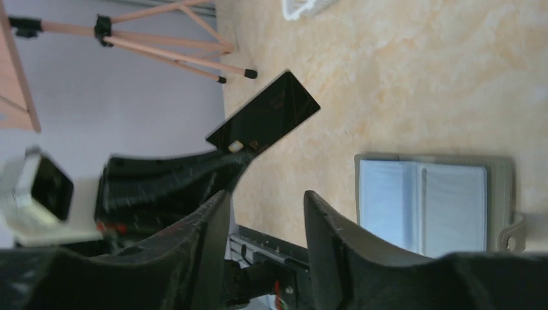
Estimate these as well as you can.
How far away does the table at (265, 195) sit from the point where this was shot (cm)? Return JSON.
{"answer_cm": 61.4}
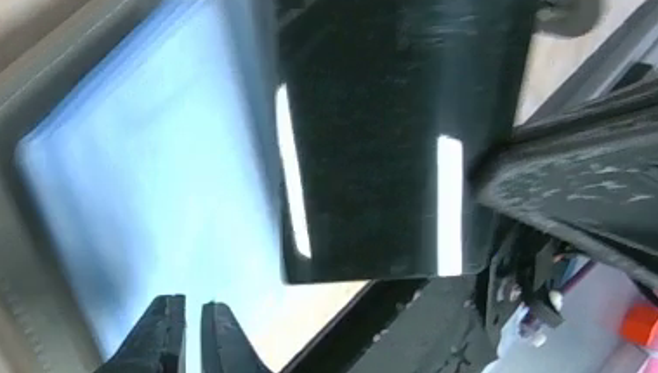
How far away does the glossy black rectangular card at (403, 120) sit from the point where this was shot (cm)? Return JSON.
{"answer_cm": 17.8}
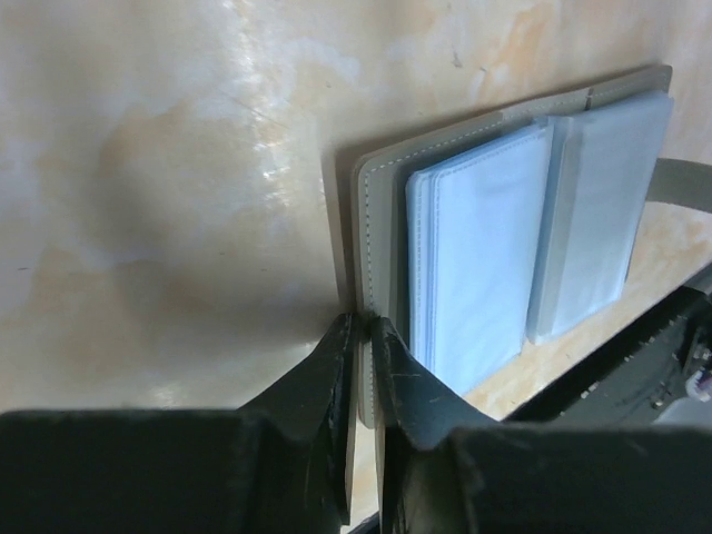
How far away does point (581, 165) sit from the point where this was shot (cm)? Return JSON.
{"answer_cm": 16.2}
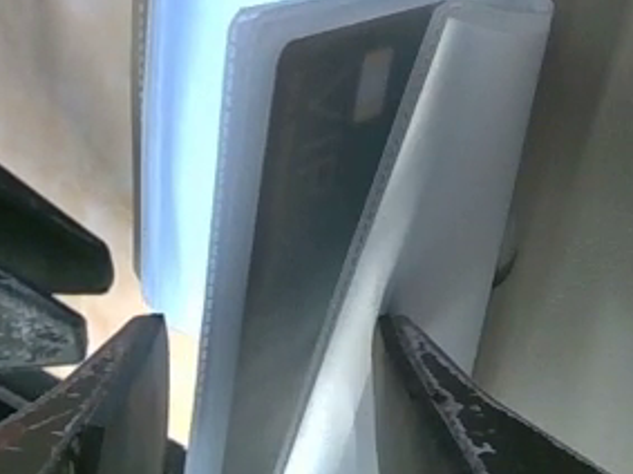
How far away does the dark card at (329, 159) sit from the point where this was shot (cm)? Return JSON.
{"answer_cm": 14.5}
